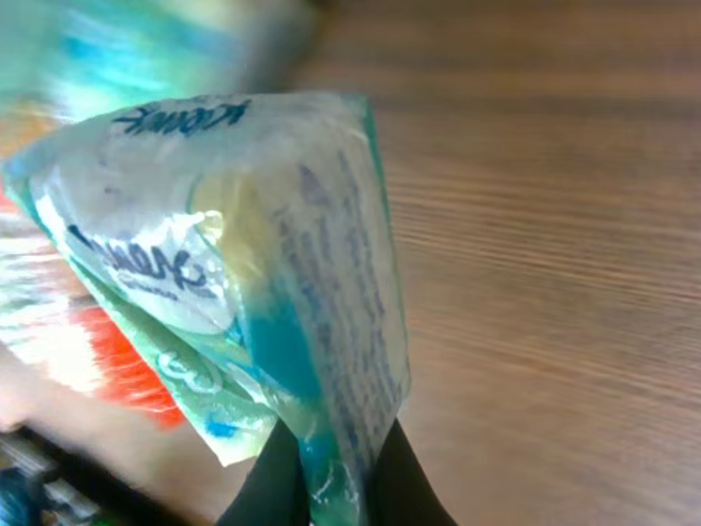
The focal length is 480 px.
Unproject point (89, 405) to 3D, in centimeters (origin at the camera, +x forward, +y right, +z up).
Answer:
(36.9, -20.8, -11.4)

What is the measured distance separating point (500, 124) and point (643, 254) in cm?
4.4

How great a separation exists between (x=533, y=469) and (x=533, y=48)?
0.128 m

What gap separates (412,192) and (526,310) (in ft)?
0.148

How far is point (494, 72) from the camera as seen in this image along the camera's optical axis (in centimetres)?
10.8

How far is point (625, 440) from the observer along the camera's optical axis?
0.134 m

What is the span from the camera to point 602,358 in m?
0.126

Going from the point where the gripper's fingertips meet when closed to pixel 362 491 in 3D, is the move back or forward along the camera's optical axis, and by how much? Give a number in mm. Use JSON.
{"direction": "back", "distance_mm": 25}

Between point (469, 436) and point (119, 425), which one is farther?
point (119, 425)

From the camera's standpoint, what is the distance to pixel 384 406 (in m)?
0.079

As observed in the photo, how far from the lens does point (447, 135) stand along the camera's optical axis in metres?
0.120

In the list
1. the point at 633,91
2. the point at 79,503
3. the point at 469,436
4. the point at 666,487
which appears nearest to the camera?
the point at 633,91

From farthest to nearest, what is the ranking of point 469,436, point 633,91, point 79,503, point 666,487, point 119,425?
point 79,503 → point 119,425 → point 469,436 → point 666,487 → point 633,91

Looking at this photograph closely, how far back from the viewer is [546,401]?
5.57 inches

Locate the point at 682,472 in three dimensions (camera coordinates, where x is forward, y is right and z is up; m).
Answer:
(0.129, 0.089, -0.056)

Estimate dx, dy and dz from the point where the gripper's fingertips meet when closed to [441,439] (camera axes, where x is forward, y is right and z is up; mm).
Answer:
(78, 36, -29)

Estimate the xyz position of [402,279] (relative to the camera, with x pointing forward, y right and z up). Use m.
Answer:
(0.148, 0.016, -0.005)

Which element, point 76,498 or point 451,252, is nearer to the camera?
point 451,252

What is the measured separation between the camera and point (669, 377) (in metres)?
0.119

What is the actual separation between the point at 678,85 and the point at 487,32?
39 mm

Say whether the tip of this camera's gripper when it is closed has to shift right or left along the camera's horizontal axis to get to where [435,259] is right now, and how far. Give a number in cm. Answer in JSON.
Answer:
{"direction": "right", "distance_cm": 2.8}

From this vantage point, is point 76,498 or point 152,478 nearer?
point 152,478

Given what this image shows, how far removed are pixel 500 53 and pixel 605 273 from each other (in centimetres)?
5.8

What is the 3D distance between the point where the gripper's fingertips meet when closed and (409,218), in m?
0.066

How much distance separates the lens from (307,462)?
0.225ft

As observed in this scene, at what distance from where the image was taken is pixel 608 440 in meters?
0.137

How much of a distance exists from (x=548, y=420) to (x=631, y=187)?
76 mm
